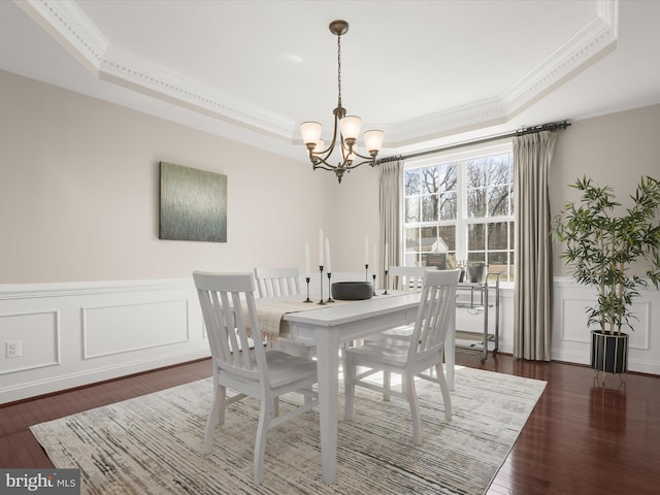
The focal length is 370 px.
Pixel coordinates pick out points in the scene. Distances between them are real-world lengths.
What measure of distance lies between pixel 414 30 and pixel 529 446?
2.85 metres

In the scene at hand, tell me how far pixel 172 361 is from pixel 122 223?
1.46 m

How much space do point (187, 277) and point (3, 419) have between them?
1.78m

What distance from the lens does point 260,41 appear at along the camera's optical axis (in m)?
2.81

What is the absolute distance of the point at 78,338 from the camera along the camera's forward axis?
311cm

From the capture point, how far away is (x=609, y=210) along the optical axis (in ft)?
11.9

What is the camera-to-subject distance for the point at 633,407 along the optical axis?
2.68 m

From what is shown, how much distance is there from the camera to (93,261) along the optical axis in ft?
10.5

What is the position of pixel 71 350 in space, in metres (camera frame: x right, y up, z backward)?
(-2.15, -0.86, -3.07)

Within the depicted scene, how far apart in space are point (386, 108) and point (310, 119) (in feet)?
3.03

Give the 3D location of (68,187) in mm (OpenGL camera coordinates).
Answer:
(-2176, 502, -3064)

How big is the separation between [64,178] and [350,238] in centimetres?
360

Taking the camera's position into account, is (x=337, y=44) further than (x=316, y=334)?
Yes

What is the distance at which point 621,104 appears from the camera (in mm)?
3457

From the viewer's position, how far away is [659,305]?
3381 mm

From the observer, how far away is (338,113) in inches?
106

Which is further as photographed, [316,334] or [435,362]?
[435,362]

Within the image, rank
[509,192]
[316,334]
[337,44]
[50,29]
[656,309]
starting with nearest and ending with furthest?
[316,334], [50,29], [337,44], [656,309], [509,192]

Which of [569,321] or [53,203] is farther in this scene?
[569,321]

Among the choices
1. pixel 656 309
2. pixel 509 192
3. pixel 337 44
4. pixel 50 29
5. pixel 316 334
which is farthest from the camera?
pixel 509 192

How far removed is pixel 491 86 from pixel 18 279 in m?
4.41

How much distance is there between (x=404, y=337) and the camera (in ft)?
9.27

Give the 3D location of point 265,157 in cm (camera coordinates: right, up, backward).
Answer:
(-83, 116, -475)
